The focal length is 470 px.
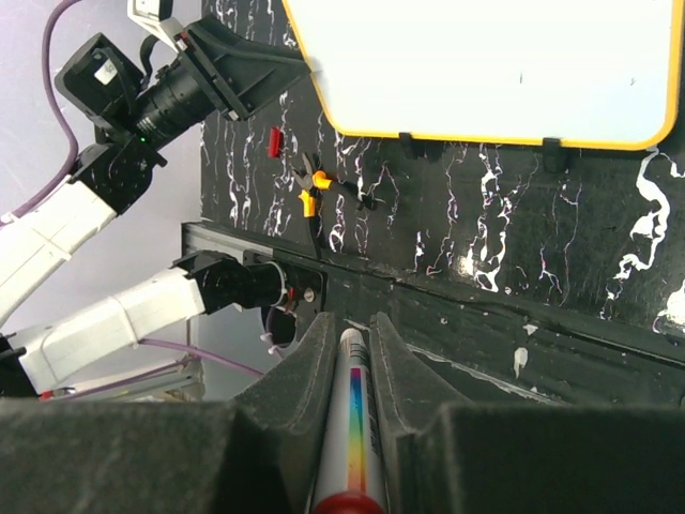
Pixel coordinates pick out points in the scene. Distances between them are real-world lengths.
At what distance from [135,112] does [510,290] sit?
0.40 metres

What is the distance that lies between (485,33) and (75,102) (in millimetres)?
377

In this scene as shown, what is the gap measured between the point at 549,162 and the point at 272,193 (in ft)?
1.38

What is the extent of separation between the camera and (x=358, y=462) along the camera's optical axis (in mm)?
75

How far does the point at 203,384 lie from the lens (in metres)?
0.92

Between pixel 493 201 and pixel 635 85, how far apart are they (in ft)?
0.54

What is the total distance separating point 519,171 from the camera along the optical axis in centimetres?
41.2

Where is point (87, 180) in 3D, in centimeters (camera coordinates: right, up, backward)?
(-24.8, 7.4, -45.8)

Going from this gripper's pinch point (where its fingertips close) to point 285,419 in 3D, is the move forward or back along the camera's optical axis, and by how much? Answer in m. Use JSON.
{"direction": "back", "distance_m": 0.080}

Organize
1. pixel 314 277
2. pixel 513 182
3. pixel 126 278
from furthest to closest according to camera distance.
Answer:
pixel 126 278 > pixel 314 277 > pixel 513 182

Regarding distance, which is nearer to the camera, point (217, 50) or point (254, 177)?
point (217, 50)

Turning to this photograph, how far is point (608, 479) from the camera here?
0.03 metres

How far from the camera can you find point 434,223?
48.6cm

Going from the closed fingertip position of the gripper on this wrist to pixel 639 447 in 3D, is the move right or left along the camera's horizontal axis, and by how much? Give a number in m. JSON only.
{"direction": "right", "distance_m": 0.017}

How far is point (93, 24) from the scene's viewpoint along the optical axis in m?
0.75

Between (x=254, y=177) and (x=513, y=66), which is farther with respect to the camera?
(x=254, y=177)

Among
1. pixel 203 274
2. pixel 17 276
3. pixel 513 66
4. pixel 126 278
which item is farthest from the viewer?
pixel 126 278

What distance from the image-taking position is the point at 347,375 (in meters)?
0.10

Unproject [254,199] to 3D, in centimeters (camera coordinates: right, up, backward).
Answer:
(-13.8, 9.0, -73.5)

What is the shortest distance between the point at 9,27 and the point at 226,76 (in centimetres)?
44.2

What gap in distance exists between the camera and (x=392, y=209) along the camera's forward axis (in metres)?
0.53

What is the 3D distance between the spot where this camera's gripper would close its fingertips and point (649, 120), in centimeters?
26.5

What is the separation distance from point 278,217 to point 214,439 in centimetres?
66.4

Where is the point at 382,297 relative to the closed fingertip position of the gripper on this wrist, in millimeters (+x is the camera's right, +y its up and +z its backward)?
(44, -27, -402)

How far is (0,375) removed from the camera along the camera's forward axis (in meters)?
0.44

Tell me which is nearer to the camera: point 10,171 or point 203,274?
point 203,274

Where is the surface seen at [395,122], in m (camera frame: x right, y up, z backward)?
(0.055, 0.137, -0.474)
